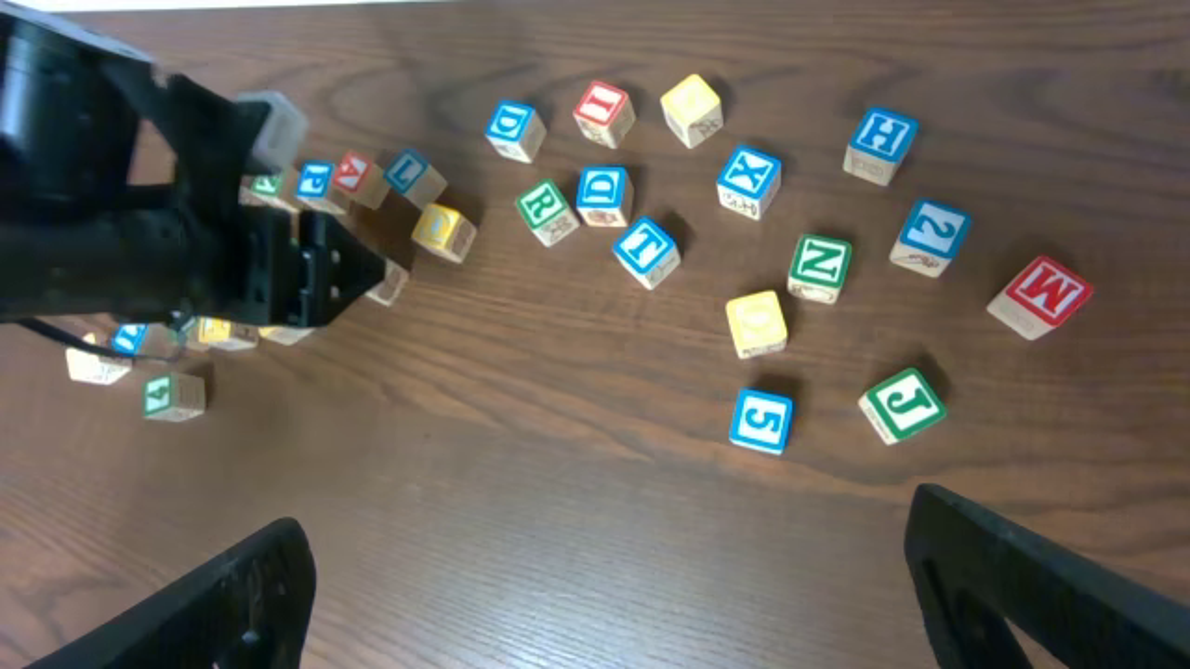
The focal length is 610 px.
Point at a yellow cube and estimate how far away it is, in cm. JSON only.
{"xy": [753, 309], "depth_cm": 35.6}
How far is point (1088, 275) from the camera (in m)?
0.341
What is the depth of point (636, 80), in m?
0.454
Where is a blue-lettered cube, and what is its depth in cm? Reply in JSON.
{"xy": [885, 131], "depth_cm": 36.3}
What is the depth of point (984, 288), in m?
0.354
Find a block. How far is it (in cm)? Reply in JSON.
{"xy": [1047, 290], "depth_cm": 31.7}
